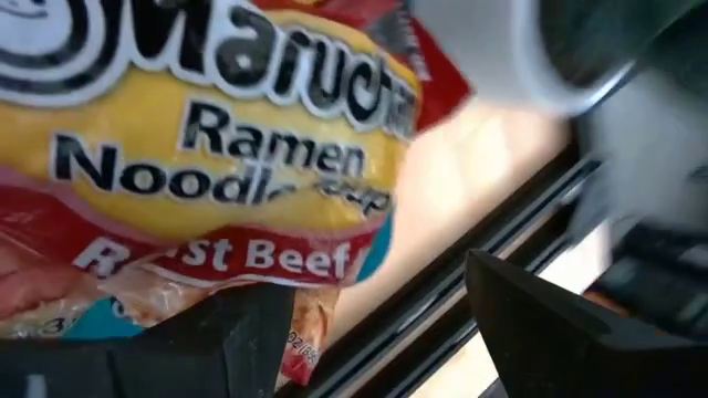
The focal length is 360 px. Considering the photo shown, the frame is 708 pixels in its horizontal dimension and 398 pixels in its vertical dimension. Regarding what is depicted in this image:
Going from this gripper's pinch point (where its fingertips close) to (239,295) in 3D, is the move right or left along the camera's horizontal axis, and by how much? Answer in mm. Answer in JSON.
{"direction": "left", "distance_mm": 34}

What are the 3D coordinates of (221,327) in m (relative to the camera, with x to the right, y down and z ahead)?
(-0.022, 0.022, 0.061)

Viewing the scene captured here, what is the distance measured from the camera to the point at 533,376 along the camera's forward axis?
0.075 meters

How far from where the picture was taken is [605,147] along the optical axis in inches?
11.62

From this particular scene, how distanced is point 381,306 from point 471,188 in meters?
0.106

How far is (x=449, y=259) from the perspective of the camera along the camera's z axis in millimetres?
266

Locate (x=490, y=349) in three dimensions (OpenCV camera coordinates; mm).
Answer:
(36, 39, 92)

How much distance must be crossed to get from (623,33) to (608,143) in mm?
176

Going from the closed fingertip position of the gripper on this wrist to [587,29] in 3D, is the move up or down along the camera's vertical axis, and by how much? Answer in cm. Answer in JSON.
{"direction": "up", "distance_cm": 9.5}

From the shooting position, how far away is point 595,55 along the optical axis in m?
0.163

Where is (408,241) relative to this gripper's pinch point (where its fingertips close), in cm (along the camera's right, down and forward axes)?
(2.7, 0.9, 13.4)

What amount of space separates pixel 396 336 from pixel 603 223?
240mm

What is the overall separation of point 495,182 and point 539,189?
0.045 meters

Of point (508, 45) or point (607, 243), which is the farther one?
point (607, 243)

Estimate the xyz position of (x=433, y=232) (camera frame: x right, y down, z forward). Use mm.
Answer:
(56, 22, 252)

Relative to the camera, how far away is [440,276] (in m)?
0.260

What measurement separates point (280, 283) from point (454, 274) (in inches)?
7.83

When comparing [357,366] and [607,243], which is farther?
[607,243]

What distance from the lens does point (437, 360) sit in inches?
10.89

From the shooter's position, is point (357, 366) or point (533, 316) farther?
point (357, 366)

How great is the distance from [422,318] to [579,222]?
0.554 ft

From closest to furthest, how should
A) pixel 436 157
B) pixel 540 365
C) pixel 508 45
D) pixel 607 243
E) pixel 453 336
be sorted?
pixel 540 365, pixel 508 45, pixel 436 157, pixel 453 336, pixel 607 243

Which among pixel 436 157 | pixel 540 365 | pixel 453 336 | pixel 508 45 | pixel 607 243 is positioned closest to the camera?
pixel 540 365

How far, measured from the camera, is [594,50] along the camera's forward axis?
0.530ft

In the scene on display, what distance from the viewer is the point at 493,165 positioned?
262 millimetres

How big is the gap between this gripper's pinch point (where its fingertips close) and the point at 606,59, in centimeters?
14.4

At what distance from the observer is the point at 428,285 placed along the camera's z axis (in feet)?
0.843
